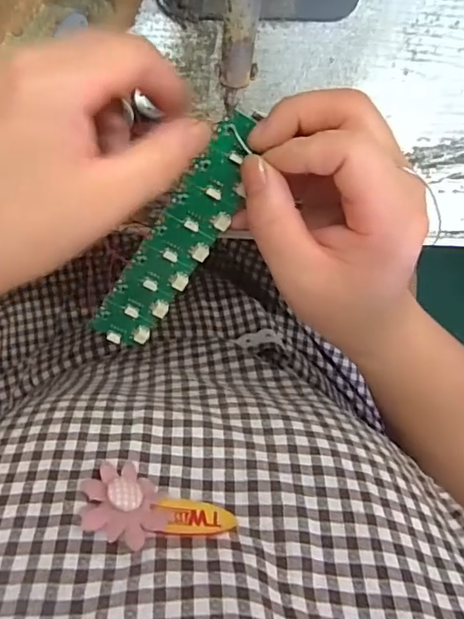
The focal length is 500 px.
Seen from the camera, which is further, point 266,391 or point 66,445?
point 266,391

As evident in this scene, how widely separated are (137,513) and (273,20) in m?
0.248

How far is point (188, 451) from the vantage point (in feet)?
0.819

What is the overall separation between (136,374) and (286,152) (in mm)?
176

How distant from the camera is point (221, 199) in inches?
9.14

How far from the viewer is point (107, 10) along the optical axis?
0.242 m

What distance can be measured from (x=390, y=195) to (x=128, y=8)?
172mm

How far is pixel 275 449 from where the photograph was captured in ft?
0.844

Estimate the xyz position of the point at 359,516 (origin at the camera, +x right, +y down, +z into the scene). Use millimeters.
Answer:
(53, 86, 240)

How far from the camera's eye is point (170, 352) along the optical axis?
1.172 feet

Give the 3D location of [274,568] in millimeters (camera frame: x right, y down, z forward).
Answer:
(15, 100, 220)

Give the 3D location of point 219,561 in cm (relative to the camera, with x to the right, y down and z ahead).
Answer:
(-0.6, 9.4, 21.0)

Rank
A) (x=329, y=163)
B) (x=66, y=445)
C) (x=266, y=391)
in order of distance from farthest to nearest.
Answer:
(x=266, y=391), (x=66, y=445), (x=329, y=163)

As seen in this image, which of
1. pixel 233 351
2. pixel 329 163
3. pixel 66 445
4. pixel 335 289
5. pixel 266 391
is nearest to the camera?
pixel 329 163

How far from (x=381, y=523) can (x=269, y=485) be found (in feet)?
0.161

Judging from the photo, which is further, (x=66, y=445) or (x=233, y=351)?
(x=233, y=351)

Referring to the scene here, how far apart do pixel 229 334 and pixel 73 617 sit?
25.2cm

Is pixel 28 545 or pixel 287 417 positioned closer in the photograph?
pixel 28 545

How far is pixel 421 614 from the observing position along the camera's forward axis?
0.218 meters

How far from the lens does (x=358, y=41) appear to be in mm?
262

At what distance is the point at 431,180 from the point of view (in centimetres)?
28.7

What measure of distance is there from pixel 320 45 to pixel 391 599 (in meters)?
0.257

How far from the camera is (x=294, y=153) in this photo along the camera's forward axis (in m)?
0.200
